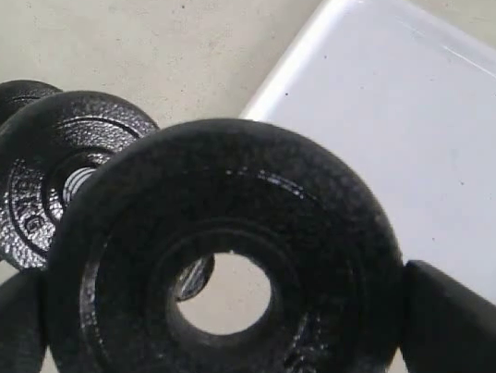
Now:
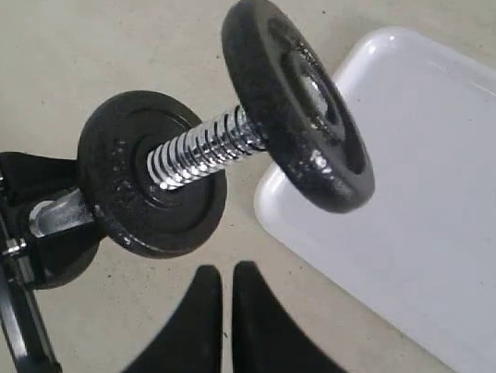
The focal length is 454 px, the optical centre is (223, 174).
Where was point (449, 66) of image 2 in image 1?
[415, 23]
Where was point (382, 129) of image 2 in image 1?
[347, 85]
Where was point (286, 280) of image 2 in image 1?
hidden
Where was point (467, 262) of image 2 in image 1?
[421, 216]
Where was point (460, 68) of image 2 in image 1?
[425, 26]
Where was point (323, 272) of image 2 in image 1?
hidden
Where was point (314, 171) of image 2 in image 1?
moved
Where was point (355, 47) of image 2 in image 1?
[324, 1]
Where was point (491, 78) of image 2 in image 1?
[455, 37]
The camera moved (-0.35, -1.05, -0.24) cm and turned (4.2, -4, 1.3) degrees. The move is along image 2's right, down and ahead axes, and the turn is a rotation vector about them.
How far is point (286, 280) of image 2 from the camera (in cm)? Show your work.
In image 1: hidden, so can't triangulate
Estimated depth ≈ 36.7 cm
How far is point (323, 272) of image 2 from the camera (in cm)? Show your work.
In image 1: hidden, so can't triangulate
Estimated depth ≈ 35.7 cm
